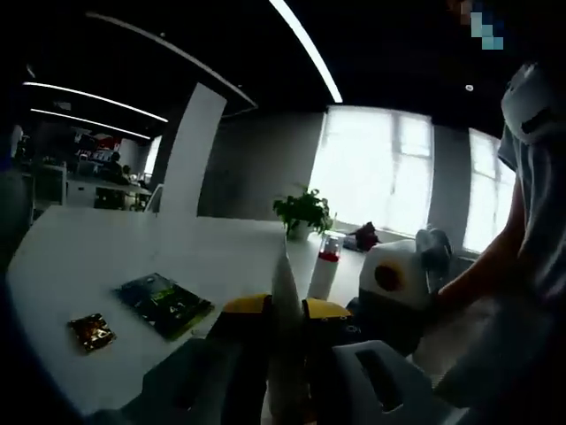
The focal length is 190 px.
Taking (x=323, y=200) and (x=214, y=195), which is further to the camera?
(x=214, y=195)

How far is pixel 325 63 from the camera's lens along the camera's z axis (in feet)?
5.079

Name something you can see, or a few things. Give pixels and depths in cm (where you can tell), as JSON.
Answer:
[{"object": "red-capped bottle", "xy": [325, 266], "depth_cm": 31.6}, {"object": "gold packet", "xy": [91, 332]}, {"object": "tube", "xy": [285, 345]}, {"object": "potted plant", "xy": [303, 212], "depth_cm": 111.2}]

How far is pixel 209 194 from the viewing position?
141.60 inches

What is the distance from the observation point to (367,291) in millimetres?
154

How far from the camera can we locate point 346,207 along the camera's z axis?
2550 mm

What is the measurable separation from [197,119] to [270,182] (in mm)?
1612

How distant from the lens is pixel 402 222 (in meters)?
2.173

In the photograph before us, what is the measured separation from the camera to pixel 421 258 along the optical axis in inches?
4.79

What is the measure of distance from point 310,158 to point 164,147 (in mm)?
2371

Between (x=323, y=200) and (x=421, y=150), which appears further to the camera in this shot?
(x=421, y=150)

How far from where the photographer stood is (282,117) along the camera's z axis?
3089mm

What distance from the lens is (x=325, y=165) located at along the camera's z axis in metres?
2.745

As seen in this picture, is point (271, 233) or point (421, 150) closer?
point (271, 233)

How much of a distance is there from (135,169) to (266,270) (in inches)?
241.91

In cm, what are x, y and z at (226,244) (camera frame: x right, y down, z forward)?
(-23.0, 12.6, 68.6)

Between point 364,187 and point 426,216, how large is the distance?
3.264ft

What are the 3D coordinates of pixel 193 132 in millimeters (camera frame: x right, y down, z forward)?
(-1466, -1242, 2479)
